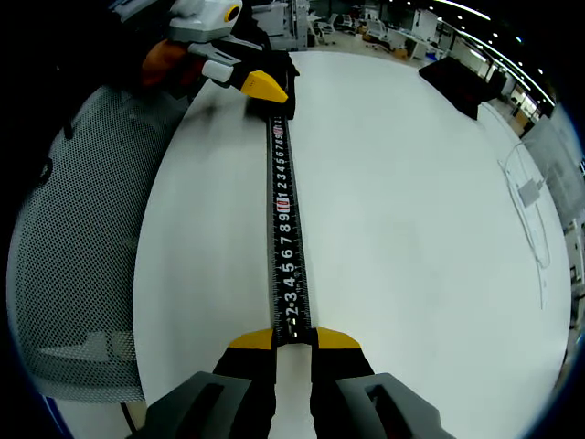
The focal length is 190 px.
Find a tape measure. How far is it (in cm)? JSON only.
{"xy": [291, 311], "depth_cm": 11.1}
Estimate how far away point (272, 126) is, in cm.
18.7
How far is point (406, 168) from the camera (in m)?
0.172
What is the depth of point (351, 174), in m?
0.170
